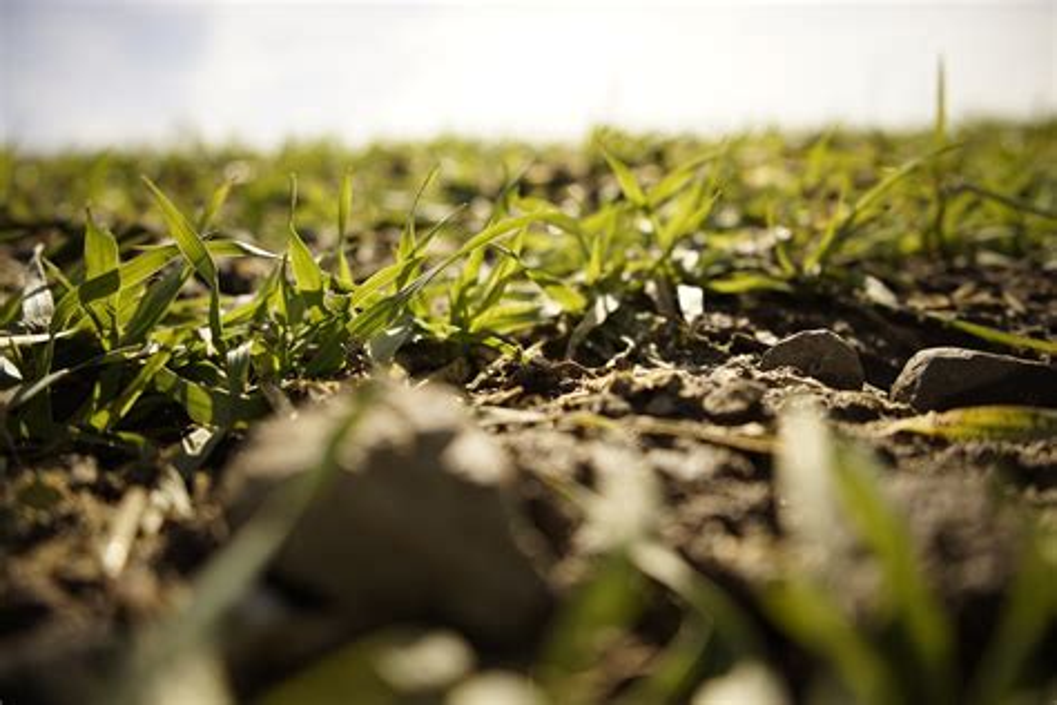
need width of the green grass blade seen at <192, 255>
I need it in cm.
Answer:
0.8
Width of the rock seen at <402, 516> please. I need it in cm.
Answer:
5.6
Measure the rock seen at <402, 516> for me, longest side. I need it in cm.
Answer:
8.0
